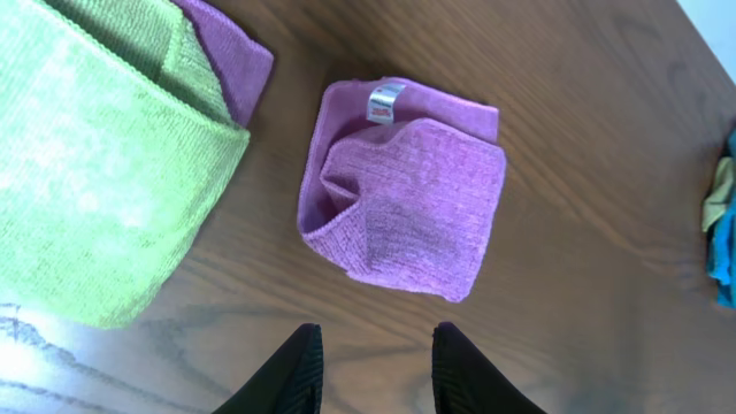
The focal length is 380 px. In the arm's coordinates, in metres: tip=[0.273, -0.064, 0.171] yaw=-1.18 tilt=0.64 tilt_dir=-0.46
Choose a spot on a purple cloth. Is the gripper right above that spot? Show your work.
Purple cloth: at (242, 61)
Where the gripper would land: (237, 244)
Gap right in the picture ~ -0.003 m
Gap up in the picture ~ 0.111 m
Picture right, in the arm's axes = (cos(yaw), sin(yaw)) = (cos(-1.18), sin(-1.18)) = (0.381, -0.925)
Picture up, in the arm's axes = (-sin(yaw), cos(yaw)) = (0.925, 0.381)
Move = gap right * picture right + gap up * picture up = -0.003 * (0.381, -0.925) + 0.111 * (0.925, 0.381) = (0.102, 0.045) m
Goal = tip + move = (0.273, -0.064) + (0.102, 0.045) = (0.375, -0.019) m
Distance to move = sqrt(0.102**2 + 0.045**2) = 0.111 m
Lined up (within 0.02 m)? 0.111 >= 0.02, so no
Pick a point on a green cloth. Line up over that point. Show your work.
Green cloth: at (123, 142)
Where the gripper would land: (237, 244)
Gap right in the picture ~ -0.059 m
Gap up in the picture ~ 0.058 m
Picture right, in the arm's axes = (cos(yaw), sin(yaw)) = (cos(-1.18), sin(-1.18)) = (0.381, -0.925)
Picture up, in the arm's axes = (-sin(yaw), cos(yaw)) = (0.925, 0.381)
Move = gap right * picture right + gap up * picture up = -0.059 * (0.381, -0.925) + 0.058 * (0.925, 0.381) = (0.031, 0.077) m
Goal = tip + move = (0.273, -0.064) + (0.031, 0.077) = (0.304, 0.013) m
Distance to move = sqrt(0.031**2 + 0.077**2) = 0.083 m
Lined up before moving (within 0.02 m)? 0.083 >= 0.02, so no
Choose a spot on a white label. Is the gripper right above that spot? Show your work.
White label: at (384, 96)
Where the gripper would land: (237, 244)
Gap right in the picture ~ 0.102 m
Gap up in the picture ~ 0.107 m
Picture right, in the arm's axes = (cos(yaw), sin(yaw)) = (cos(-1.18), sin(-1.18)) = (0.381, -0.925)
Picture up, in the arm's axes = (-sin(yaw), cos(yaw)) = (0.925, 0.381)
Move = gap right * picture right + gap up * picture up = 0.102 * (0.381, -0.925) + 0.107 * (0.925, 0.381) = (0.138, -0.054) m
Goal = tip + move = (0.273, -0.064) + (0.138, -0.054) = (0.411, -0.118) m
Distance to move = sqrt(0.138**2 + (-0.054)**2) = 0.148 m
Lined up (within 0.02 m)? 0.148 >= 0.02, so no
